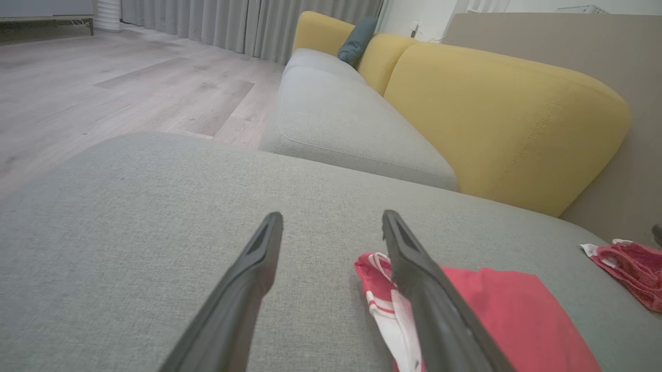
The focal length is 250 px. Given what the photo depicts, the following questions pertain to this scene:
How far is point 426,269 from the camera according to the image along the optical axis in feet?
0.241

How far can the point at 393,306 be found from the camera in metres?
0.206

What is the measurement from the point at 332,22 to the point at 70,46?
217.1 cm

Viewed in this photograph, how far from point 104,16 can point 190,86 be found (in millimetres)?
1715

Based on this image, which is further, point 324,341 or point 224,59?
point 224,59

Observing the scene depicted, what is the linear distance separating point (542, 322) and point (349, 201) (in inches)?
9.55

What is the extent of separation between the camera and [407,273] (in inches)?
3.13

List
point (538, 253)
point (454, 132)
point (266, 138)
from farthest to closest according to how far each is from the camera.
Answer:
point (454, 132)
point (266, 138)
point (538, 253)

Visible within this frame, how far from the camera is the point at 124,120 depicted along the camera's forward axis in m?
1.118

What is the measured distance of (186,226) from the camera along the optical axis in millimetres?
251

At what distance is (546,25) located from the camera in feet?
3.061

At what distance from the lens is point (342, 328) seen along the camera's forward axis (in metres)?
0.208

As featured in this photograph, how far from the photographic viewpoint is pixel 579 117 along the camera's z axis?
563 mm

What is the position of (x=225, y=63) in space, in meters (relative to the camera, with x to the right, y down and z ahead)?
(-1.102, -1.409, 2.604)

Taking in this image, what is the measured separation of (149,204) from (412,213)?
335 mm

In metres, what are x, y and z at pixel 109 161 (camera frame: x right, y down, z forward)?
(-0.283, -0.046, 0.313)

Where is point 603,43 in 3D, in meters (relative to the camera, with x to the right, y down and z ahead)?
(0.855, -0.487, 0.729)

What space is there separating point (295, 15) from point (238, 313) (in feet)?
12.787

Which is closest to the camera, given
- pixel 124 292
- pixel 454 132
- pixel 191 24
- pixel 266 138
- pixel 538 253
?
pixel 124 292

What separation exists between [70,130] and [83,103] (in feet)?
0.973

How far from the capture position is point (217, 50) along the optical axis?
302.7 centimetres

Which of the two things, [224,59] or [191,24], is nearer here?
[224,59]

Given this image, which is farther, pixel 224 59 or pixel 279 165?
pixel 224 59
